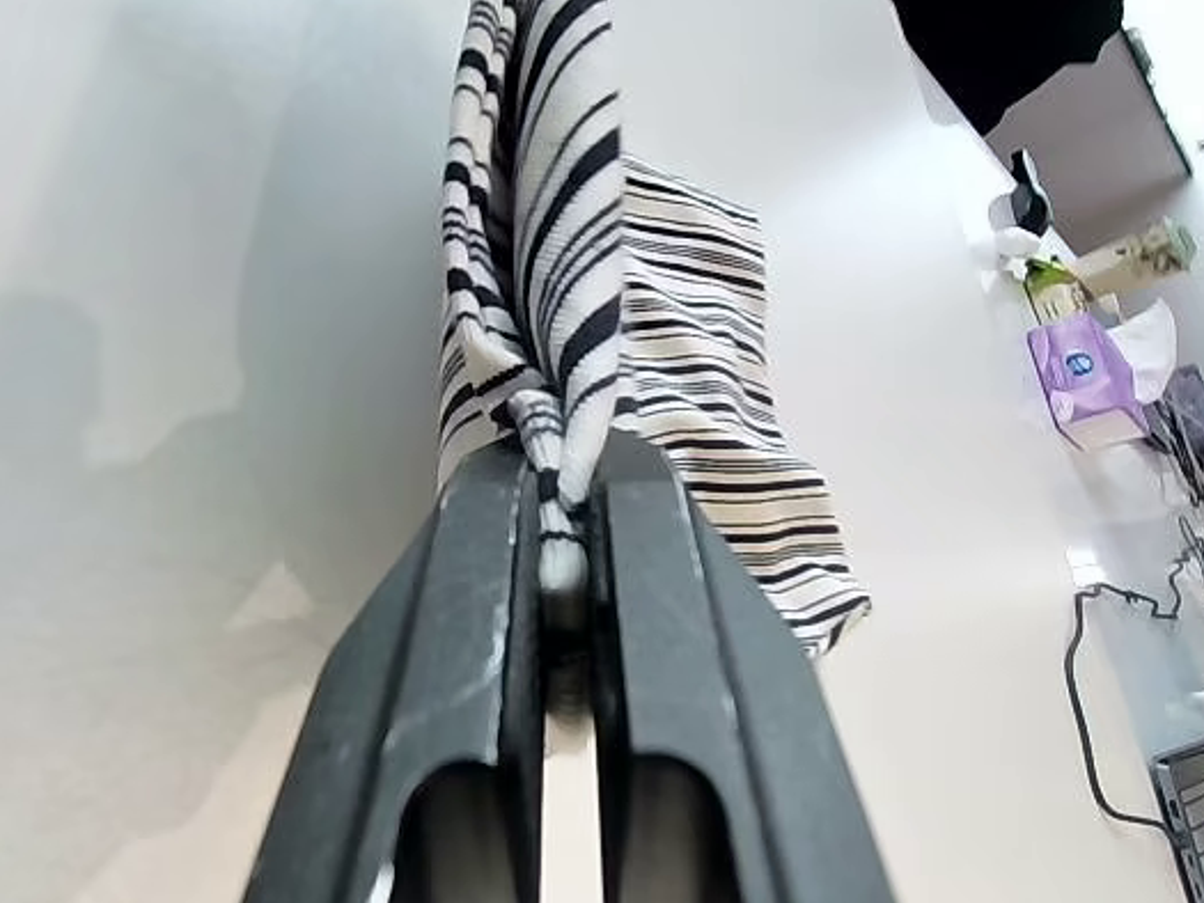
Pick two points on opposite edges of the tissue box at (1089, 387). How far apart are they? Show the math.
Physical size ~ 13.7 cm
Edges: (1068, 320), (1107, 444)
Apparent size = sqrt((1107 - 1068)**2 + (444 - 320)**2) = 130 px
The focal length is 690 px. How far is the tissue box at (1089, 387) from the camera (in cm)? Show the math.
Distance from the camera = focal length * physical size / apparent size = 690 * 13.7 / 130 = 72.7 cm
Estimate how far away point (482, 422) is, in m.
0.094
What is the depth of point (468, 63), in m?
0.106
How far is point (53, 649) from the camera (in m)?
0.138
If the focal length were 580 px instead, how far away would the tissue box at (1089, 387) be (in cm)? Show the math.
Distance from the camera = focal length * physical size / apparent size = 580 * 13.7 / 130 = 61.1 cm
